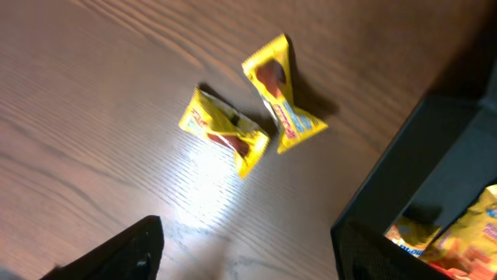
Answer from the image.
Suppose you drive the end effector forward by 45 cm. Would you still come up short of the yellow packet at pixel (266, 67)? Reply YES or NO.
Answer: NO
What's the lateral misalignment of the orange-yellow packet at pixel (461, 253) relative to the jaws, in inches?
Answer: 8.3 in to the right
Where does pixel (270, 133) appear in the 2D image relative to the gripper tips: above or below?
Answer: above
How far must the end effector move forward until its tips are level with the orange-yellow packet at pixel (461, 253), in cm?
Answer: about 10.3 cm
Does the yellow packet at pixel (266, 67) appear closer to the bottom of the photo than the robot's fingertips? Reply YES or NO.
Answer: NO
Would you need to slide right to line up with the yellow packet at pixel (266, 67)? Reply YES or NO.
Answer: YES
